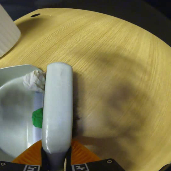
Tell me the distance between the camera and the point at (x=104, y=53). I need it in metres. A rough figure will do. Answer: 0.22
Is the point at (x=11, y=64) further back in the scene than the grey broom at pixel (x=57, y=106)? Answer: yes
Which is at a greater distance from the camera, the point at (x=50, y=145) or the point at (x=107, y=30)? Answer: point at (x=107, y=30)
distance from camera to the point at (x=99, y=106) in metres? A rough figure will do. Answer: 0.17
